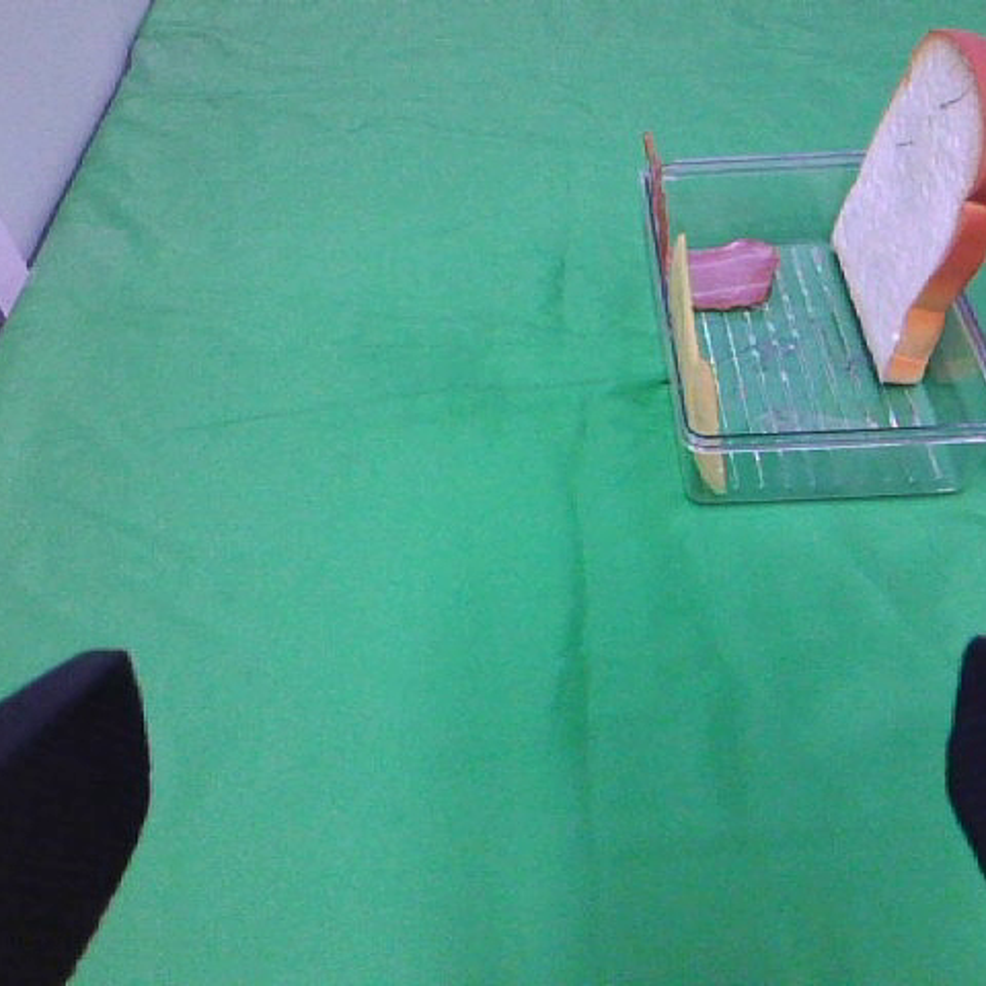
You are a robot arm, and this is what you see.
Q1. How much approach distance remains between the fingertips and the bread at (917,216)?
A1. ~34.9 cm

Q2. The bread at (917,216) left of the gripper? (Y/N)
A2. N

